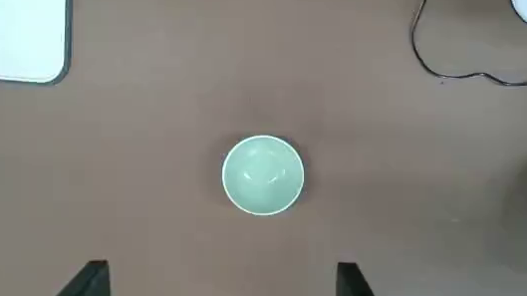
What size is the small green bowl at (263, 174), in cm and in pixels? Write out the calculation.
Physical size ≈ 12.8 cm
Edge pixels: (221, 175), (304, 175)
Apparent size = 304 − 221 = 83 px
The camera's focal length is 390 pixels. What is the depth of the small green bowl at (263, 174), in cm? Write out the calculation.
Distance from the camera = focal length × physical size ÷ apparent size = 390 × 12.8 ÷ 83 = 60.1 cm
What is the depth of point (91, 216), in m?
0.64
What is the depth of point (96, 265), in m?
0.13
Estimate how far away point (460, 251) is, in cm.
63.4
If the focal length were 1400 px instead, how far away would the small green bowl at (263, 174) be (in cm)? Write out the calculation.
Distance from the camera = focal length × physical size ÷ apparent size = 1400 × 12.8 ÷ 83 = 215.9 cm
